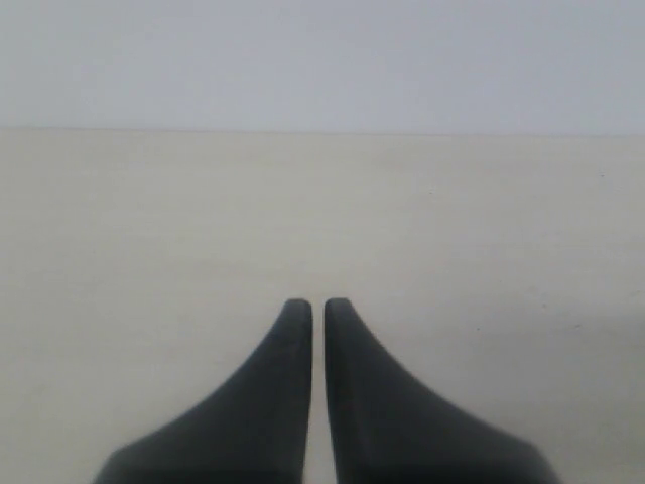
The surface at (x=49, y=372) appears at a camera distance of 33.4 cm.
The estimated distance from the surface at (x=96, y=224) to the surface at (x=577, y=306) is 43.3 cm.
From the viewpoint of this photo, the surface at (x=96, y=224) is 48.1 cm away.
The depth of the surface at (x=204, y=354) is 35.0 cm.
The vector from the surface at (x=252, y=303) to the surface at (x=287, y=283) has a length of 3.6 cm.
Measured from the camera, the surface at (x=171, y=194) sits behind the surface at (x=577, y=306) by 13.4 cm.
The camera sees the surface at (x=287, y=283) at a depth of 41.4 cm.
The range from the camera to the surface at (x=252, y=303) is 39.4 cm.
